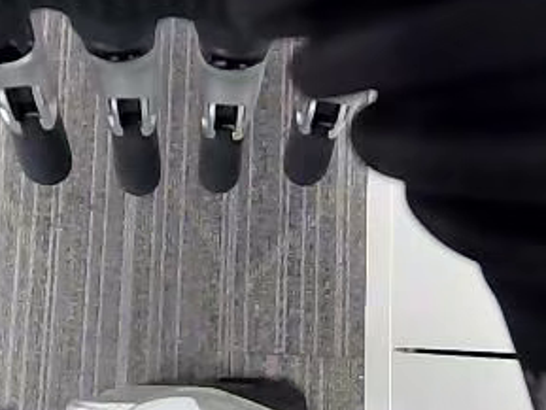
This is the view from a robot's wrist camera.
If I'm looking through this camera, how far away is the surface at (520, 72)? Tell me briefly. Around 59 millimetres.
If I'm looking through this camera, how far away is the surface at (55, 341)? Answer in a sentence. The depth is 585 millimetres.
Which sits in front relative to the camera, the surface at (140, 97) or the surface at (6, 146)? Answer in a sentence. The surface at (140, 97) is nearer the lens.
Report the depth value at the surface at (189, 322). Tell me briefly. Close to 598 millimetres.
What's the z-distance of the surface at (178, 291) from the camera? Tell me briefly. Somewhere near 603 millimetres.
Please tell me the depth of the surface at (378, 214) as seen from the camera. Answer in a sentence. It's roughly 625 millimetres from the lens.
